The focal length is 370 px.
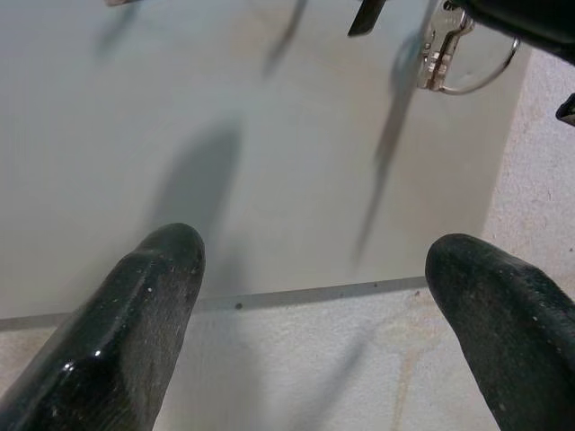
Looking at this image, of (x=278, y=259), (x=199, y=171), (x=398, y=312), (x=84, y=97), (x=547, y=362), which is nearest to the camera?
(x=547, y=362)

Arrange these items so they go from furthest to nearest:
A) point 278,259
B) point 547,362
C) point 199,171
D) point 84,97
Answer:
point 278,259, point 199,171, point 84,97, point 547,362

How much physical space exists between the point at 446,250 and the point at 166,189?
0.114m

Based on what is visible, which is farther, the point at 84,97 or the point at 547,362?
the point at 84,97

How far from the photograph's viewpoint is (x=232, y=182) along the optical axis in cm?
16.5

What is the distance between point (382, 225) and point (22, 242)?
0.167 m

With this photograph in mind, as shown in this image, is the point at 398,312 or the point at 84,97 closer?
the point at 84,97

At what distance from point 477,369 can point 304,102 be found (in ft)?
0.404

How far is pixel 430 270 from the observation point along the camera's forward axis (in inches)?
4.01

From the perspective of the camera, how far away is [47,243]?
5.82 inches

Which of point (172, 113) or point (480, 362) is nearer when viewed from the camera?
point (480, 362)

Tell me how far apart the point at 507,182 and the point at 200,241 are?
20.2 cm

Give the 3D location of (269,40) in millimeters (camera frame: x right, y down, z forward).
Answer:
(-9, -71, 150)

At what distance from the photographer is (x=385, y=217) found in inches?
7.84

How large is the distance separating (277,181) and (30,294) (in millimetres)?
116

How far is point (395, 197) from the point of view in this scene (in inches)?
7.73

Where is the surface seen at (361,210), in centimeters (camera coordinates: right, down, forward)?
(3.7, -0.2, 19.2)

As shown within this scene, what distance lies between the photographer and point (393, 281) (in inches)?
8.63

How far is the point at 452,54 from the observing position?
17.4cm

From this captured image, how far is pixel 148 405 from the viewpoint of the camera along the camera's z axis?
0.069 meters

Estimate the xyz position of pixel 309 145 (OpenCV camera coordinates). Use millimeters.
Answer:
(9, -32, 171)

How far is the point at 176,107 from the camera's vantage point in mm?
147

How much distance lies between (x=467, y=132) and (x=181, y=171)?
0.151m
